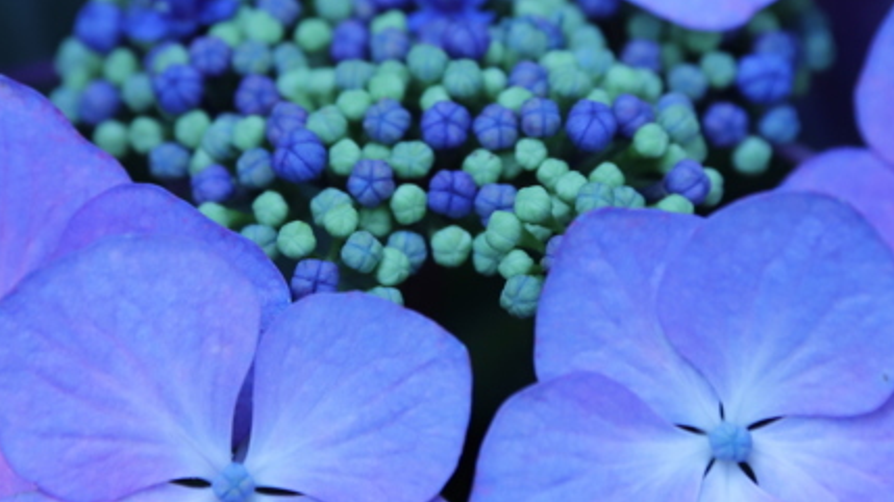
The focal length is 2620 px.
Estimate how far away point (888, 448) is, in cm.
15.6
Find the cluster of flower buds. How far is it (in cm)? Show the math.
Location: (428, 71)
Edges: (63, 53), (799, 98)
Size in the image = sqrt((799 - 63)^2 + (98 - 53)^2) = 737 px
Actual size ≈ 4.9 cm
Distance from the camera = focal length * actual size / size in the image = 2620 * 4.9 / 737 = 17.4 cm
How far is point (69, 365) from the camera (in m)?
0.153
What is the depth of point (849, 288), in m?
0.153
